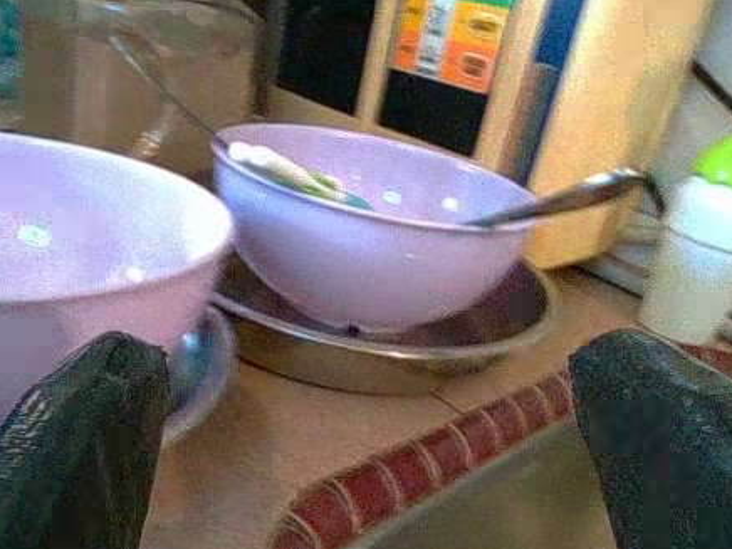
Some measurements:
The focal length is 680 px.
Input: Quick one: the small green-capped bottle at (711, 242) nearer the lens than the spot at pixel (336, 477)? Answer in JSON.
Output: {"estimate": false}
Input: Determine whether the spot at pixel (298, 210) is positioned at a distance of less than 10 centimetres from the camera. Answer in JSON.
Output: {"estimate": false}
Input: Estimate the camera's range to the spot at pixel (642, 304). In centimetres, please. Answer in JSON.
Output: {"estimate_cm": 38.1}
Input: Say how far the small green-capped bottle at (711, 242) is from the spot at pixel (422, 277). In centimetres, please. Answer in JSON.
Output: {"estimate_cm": 17.1}
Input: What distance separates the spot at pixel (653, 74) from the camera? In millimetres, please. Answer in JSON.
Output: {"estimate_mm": 358}
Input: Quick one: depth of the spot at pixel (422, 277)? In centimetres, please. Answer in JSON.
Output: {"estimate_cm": 25.5}
